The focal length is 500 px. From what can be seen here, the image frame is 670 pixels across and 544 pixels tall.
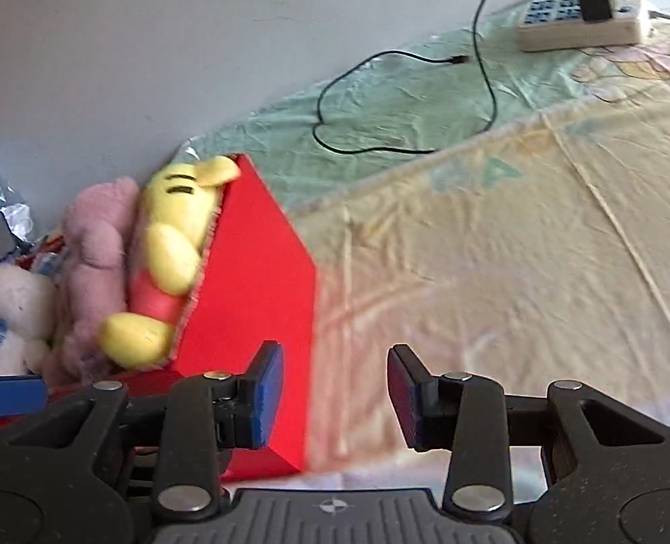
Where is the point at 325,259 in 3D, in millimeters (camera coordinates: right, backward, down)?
(-8, -436, -11)

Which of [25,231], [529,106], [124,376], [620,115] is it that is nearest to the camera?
[124,376]

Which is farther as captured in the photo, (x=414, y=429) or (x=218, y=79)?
(x=218, y=79)

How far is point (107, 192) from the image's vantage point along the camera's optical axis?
32.0 centimetres

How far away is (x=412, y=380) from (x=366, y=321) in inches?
10.22

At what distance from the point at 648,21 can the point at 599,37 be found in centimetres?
8.4

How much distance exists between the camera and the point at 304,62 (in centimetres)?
71.6

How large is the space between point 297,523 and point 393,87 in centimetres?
62.1

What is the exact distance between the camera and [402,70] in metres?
0.64

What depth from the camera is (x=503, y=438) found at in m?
0.07

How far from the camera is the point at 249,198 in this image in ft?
1.11

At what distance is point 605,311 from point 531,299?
2.01 inches

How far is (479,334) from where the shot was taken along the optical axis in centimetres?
31.3

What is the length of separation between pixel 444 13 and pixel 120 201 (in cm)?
55.4

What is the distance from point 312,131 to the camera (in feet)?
2.05

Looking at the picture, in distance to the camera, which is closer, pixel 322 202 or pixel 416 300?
pixel 416 300

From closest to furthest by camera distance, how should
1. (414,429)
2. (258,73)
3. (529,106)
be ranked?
(414,429) < (529,106) < (258,73)

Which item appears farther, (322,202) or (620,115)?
(322,202)

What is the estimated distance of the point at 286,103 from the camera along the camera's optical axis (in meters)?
0.73

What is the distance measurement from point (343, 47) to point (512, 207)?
446 millimetres

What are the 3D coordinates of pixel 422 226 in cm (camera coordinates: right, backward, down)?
(7.2, -40.9, -3.7)

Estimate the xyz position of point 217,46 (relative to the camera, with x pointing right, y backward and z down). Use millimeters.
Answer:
(-182, -701, -344)

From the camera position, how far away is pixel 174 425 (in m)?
0.08
